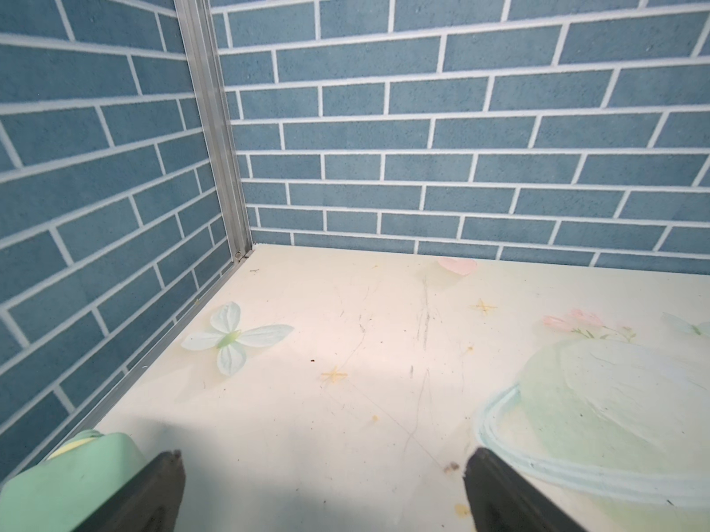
How far off is the surface at (x=416, y=483) from whoever took this picture? A rough figure will do. Tell me briefly. 196 millimeters.
Work out how far the surface at (x=365, y=332) is from the surface at (x=298, y=128). A rough figure will do. Answer in a sentence. I'd say 299 millimeters.
When you look at this picture and think about how far things are from the camera, which would you say is nearer, the surface at (x=409, y=247) or the surface at (x=400, y=384)? Answer in a sentence. The surface at (x=400, y=384) is closest.
Say how much deeper the surface at (x=298, y=128) sits than the surface at (x=365, y=332). A rough figure will do. Answer in a sentence. My estimate is 123 millimeters.
depth from camera for the surface at (x=435, y=439)
A rough figure will do. Tell me briefly. 223 millimeters, roughly.
What's the camera depth reading for the surface at (x=165, y=423)? A rough figure will do. Answer in a sentence. I'd say 219 millimeters.
